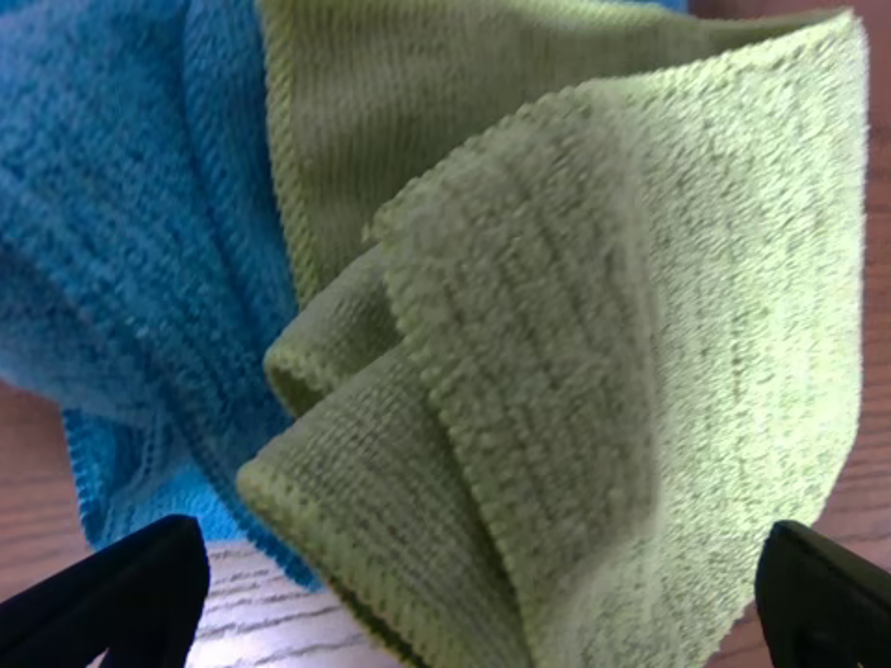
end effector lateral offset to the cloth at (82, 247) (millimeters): left 61
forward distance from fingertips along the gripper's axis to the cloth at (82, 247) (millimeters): 20
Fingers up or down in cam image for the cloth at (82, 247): up
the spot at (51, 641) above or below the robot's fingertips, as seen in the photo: below
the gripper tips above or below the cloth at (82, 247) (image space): below
